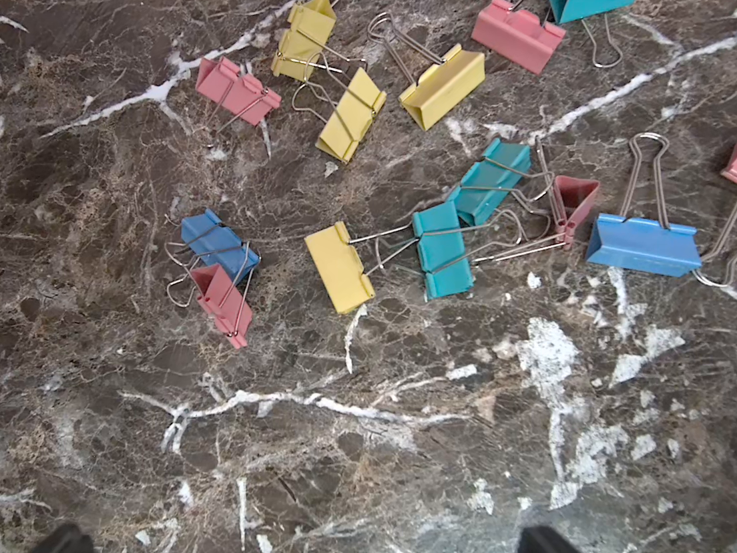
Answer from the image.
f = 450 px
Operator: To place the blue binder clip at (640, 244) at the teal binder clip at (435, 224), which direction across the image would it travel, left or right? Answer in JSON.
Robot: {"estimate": "left"}
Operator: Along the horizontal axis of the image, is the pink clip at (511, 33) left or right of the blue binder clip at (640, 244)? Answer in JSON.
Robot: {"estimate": "left"}
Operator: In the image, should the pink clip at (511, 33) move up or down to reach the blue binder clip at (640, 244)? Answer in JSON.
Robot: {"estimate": "down"}
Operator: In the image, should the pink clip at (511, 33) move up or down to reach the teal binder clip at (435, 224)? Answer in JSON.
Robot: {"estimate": "down"}
